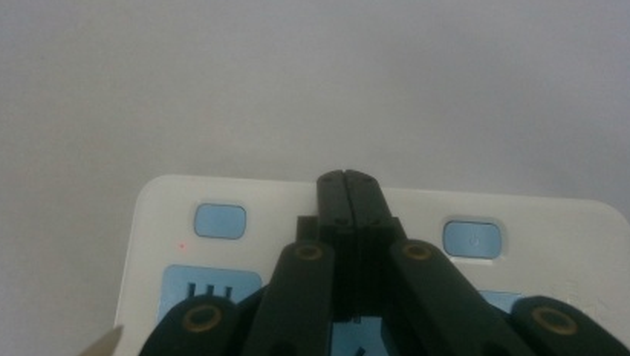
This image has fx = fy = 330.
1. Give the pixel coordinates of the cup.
I can't spot any cup.
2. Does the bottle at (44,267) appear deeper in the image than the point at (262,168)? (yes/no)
I can't answer that: there isn't a bottle in the photo.
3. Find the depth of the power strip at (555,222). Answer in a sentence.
It's 4.2 inches away.
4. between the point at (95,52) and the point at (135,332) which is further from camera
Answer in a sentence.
The point at (95,52) sits farther back.
